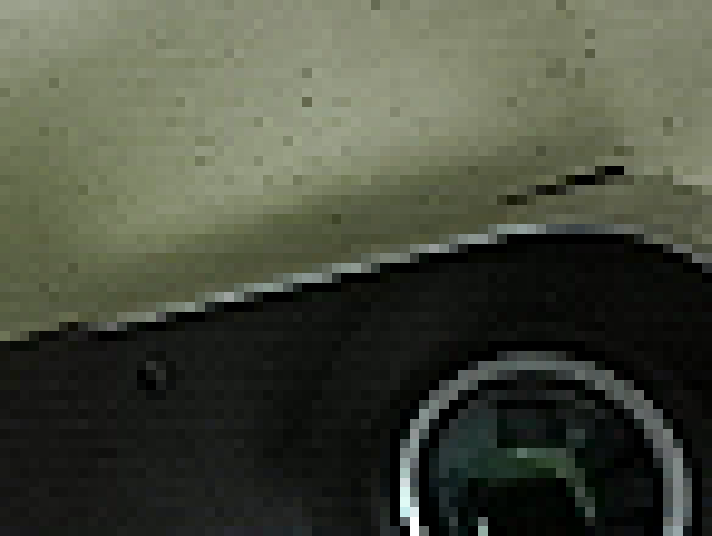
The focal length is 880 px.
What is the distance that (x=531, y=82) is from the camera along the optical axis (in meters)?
0.479

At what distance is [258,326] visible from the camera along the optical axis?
198 millimetres

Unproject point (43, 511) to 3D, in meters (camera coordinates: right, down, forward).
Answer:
(-0.077, 0.061, 0.210)

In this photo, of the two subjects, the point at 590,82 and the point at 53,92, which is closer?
the point at 590,82

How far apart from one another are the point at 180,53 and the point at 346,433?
0.395 meters

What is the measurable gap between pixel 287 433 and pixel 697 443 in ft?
0.266

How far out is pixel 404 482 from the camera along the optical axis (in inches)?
6.88

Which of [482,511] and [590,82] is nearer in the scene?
[482,511]

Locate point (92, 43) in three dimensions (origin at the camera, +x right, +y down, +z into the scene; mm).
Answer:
(-166, -142, 546)

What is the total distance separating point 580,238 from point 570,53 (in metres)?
0.320

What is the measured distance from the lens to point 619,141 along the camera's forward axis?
1.526ft

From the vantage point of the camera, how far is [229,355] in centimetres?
19.9

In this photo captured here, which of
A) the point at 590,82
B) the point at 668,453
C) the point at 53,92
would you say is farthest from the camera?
the point at 53,92

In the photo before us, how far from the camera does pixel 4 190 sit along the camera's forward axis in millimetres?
557

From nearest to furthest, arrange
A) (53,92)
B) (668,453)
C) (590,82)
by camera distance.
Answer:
(668,453) → (590,82) → (53,92)

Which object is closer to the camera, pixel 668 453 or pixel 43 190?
pixel 668 453

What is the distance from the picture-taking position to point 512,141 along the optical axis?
0.480 meters

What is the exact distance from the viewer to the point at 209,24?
1.728 feet

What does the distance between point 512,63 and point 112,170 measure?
0.245m

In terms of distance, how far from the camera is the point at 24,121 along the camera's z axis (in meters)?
0.555

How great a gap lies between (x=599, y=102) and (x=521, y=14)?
6.3 cm

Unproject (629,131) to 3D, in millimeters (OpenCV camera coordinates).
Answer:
(137, -69, 464)

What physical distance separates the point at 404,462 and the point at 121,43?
435 mm
